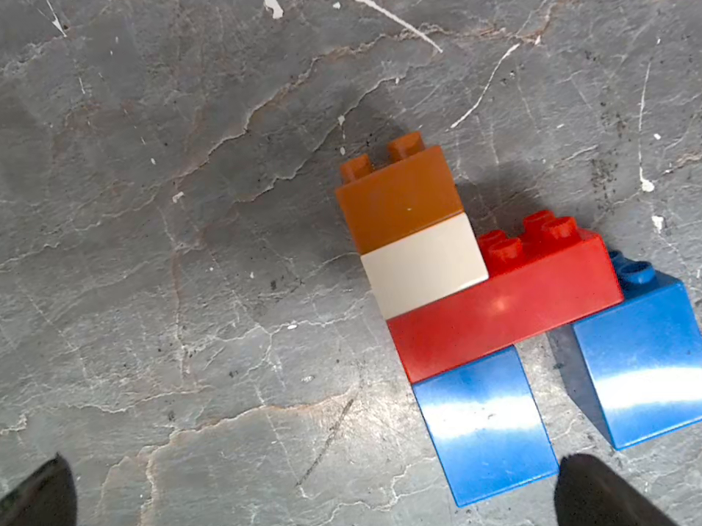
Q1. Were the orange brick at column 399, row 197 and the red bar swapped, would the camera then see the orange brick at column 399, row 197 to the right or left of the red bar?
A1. right

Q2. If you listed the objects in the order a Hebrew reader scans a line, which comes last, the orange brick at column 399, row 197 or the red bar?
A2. the orange brick

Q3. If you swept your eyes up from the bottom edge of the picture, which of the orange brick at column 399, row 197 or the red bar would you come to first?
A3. the red bar

